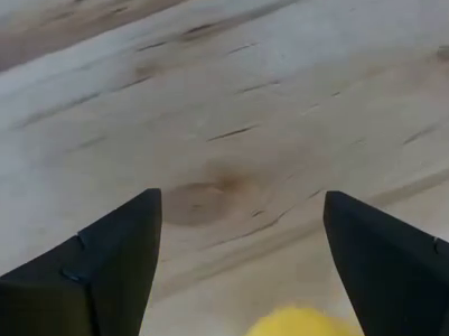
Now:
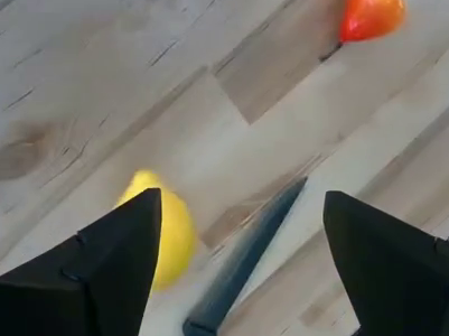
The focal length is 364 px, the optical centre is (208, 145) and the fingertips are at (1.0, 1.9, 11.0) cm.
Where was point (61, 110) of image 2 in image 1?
[271, 163]
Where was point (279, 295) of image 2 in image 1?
out of view
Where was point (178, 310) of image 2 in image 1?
out of view
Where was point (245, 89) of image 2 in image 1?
out of view
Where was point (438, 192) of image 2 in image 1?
out of view
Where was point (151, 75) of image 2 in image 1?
[398, 156]
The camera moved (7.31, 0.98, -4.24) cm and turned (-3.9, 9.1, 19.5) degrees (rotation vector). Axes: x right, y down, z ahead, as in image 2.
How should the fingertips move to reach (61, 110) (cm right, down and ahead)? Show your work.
In image 1: (271, 163)
Lens distortion: small
Corrected for the turn = (271, 163) rotated by (3.9, -9.1, -19.5) degrees = (212, 126)
Parallax in x = 212 - 61 = 151 px
Pixels from centre = 212 - 208 = 4 px
Depth = (focal length × move right - pixels from centre × move ahead) / parallax = (364 × 7.31 - 4 × (-4.24)) / 151 = (2660.84 - (-16.96)) / 151 = 2677.8 / 151 = 17.7 cm
Right of the camera = (x - centre x) × depth / focal length = (61 - 208) × 17.7 / 364 = -7.1 cm
Down from the camera = (y - centre y) × depth / focal length = (110 - 145) × 17.7 / 364 = -1.7 cm
From the fingertips = (right, down, depth) - fingertips = (-7.1, -1.7, 17.7) - (1.0, 1.9, 11.0) = (-8.1, -3.6, 6.7) cm
Would the fingertips close on that exact spot? no
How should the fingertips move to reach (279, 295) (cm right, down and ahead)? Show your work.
In image 1: out of view, so can't triangulate
Depth ≈ 24.2 cm
Right of the camera = (x - centre x) × depth / focal length = (279 - 208) × 24.2 / 364 = 4.7 cm
Down from the camera = (y - centre y) × depth / focal length = (295 - 145) × 24.2 / 364 = 10.0 cm
From the fingertips = (right, down, depth) - fingertips = (4.7, 10.0, 24.2) - (1.0, 1.9, 11.0) = (3.7, 8.1, 13.2) cm
Would the fingertips close on that exact spot? no
